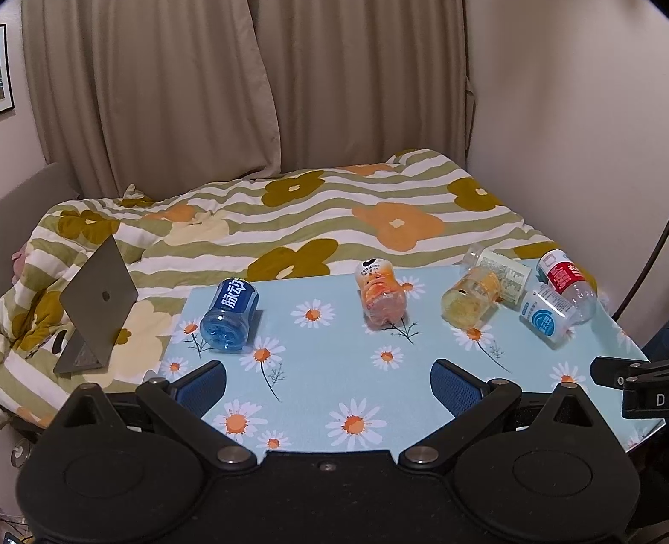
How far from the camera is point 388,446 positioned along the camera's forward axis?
0.964 ft

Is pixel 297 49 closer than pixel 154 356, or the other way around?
pixel 154 356

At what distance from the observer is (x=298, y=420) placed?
32.4 centimetres

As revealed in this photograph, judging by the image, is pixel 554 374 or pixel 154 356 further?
pixel 154 356

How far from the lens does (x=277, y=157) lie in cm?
135.9

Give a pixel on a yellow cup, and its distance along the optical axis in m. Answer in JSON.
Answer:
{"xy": [470, 297], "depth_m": 0.384}

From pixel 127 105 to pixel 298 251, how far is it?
1.231 metres

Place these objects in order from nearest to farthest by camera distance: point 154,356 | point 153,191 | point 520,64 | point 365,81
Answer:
point 154,356, point 520,64, point 365,81, point 153,191

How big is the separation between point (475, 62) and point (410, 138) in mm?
564

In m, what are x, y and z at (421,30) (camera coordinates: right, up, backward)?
(0.419, 1.163, -1.159)

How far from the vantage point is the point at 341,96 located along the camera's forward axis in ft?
4.469

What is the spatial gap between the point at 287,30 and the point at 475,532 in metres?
1.555

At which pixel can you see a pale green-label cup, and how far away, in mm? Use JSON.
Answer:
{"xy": [502, 270], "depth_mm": 428}

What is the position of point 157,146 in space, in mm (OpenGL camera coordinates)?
(-883, 646, -1340)

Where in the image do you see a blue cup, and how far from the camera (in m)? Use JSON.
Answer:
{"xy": [230, 314], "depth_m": 0.387}

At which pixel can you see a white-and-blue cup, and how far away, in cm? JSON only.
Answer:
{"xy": [545, 314], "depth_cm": 36.5}

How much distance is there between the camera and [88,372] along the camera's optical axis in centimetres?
58.5

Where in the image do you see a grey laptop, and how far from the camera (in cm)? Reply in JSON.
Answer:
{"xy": [98, 301], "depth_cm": 61.4}

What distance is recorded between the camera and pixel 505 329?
0.408 m

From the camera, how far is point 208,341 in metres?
0.397

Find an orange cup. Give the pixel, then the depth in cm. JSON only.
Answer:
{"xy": [379, 295], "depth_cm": 40.3}

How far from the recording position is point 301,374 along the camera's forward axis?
376 mm

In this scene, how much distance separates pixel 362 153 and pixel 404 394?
1430mm
